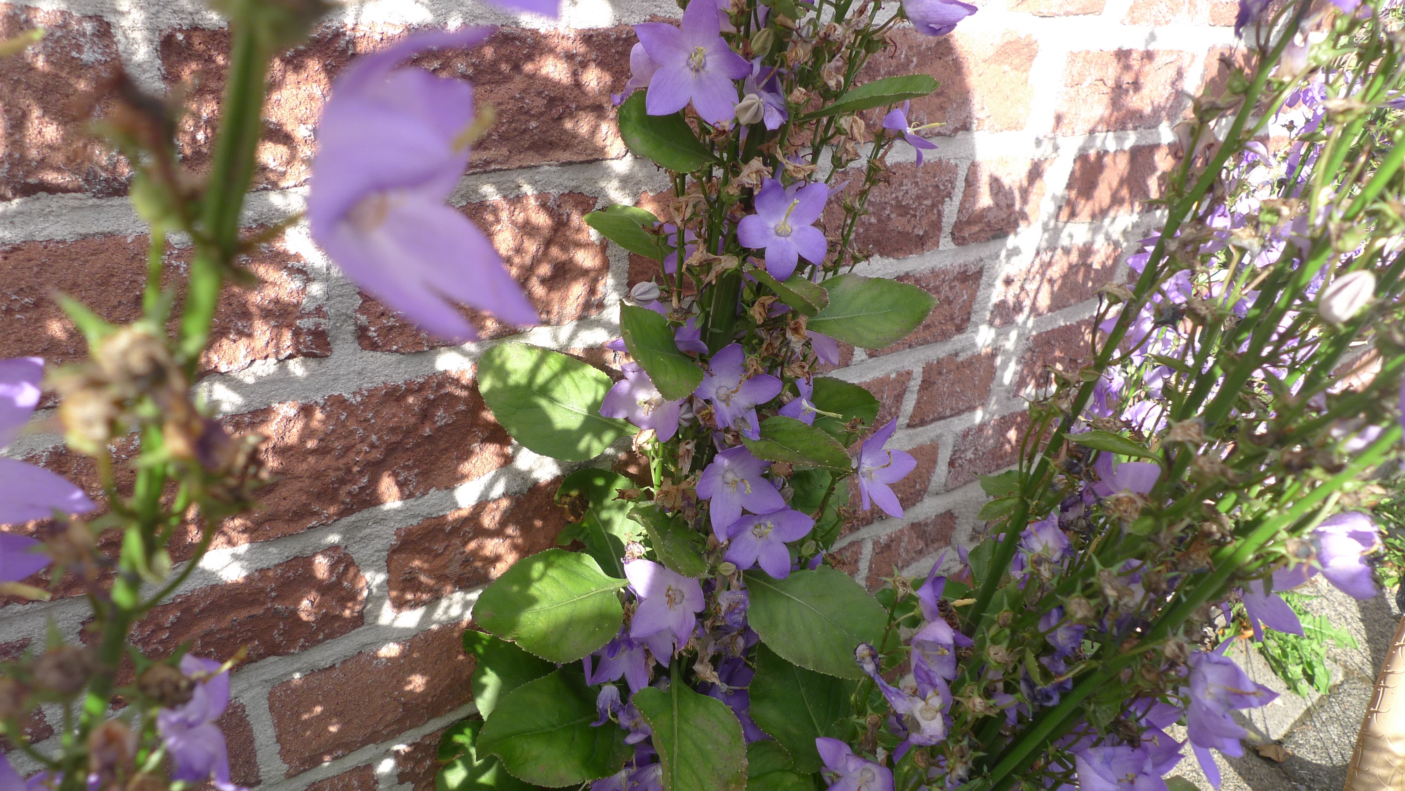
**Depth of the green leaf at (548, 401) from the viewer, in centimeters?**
38.2 centimetres.

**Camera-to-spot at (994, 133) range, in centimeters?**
50.8 centimetres.

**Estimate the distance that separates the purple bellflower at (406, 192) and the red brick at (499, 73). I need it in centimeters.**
21.9 centimetres.

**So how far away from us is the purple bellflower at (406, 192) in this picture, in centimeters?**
14.3 centimetres.

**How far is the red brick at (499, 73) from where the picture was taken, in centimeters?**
34.2 centimetres.

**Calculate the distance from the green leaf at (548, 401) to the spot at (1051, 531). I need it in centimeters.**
19.8 centimetres.

